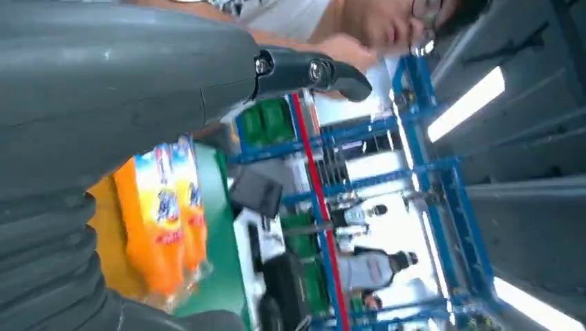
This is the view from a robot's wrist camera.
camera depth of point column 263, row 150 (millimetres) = 2525
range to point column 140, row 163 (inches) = 15
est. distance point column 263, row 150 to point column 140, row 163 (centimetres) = 216
